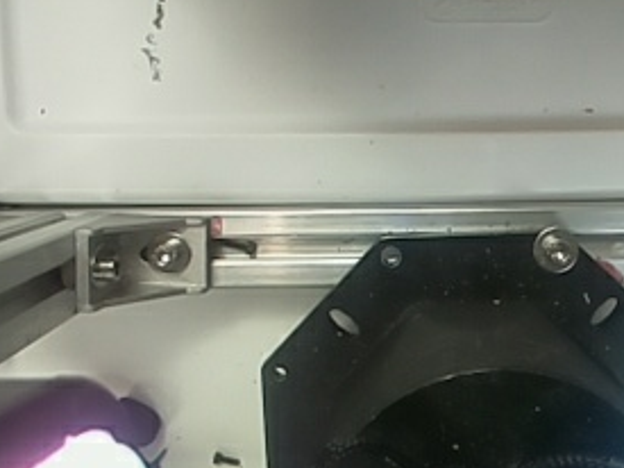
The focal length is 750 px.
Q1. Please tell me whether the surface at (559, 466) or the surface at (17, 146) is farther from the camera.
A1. the surface at (17, 146)

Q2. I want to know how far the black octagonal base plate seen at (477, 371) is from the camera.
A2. about 19.7 cm

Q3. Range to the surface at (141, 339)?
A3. about 31.2 cm

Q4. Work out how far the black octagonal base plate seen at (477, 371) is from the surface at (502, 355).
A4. about 1.4 cm

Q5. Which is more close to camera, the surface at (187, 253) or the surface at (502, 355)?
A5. the surface at (502, 355)

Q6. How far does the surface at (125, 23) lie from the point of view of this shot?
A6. about 27.2 cm

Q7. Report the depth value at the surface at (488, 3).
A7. about 25.5 cm

